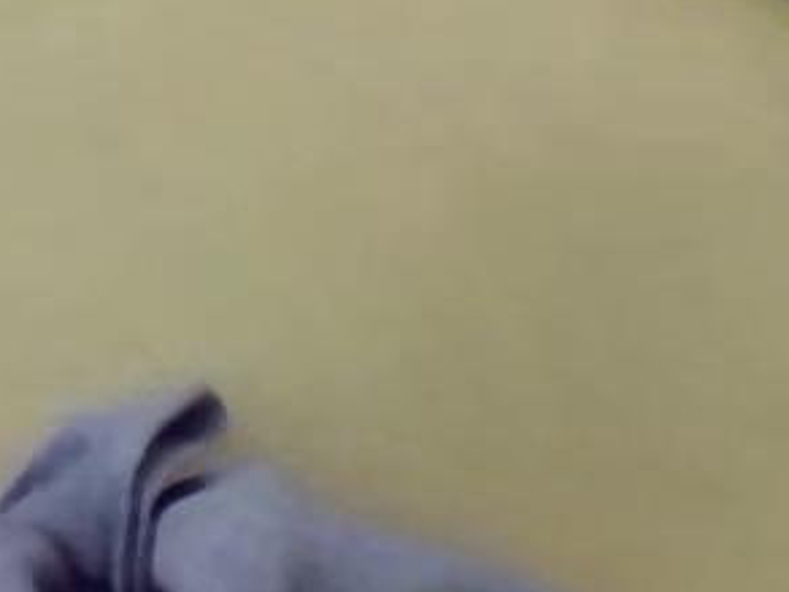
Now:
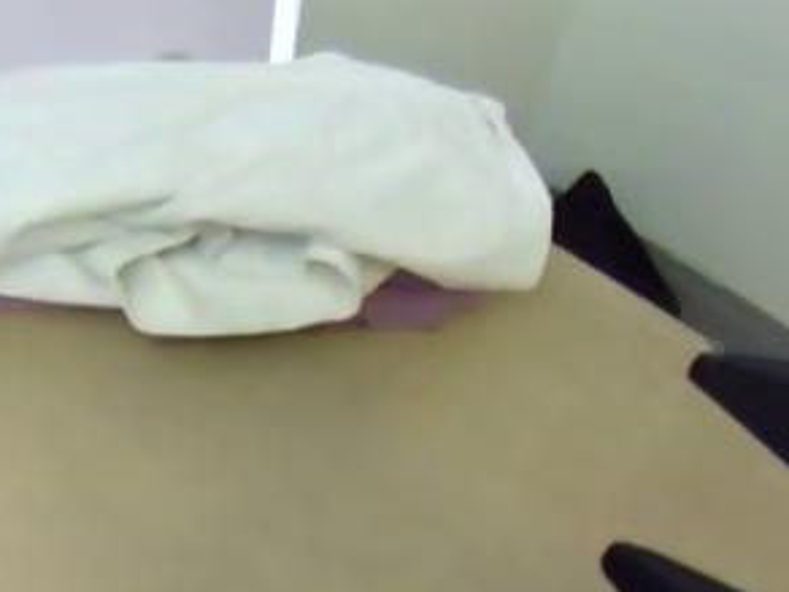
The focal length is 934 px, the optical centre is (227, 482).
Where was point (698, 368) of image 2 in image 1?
out of view
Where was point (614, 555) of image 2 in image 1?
out of view
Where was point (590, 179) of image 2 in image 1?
out of view
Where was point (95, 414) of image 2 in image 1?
[765, 27]
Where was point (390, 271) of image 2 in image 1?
out of view
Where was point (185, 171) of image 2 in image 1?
out of view
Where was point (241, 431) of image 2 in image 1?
out of view
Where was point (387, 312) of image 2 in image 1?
out of view
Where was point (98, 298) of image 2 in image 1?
out of view
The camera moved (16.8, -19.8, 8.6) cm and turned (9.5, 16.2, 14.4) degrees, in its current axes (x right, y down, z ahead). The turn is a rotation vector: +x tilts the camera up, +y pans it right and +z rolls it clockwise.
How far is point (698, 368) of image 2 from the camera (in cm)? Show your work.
In image 1: out of view, so can't triangulate
Depth by eye ≈ 25.3 cm
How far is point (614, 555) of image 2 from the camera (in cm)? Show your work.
In image 1: out of view, so can't triangulate
Depth by eye ≈ 21.3 cm
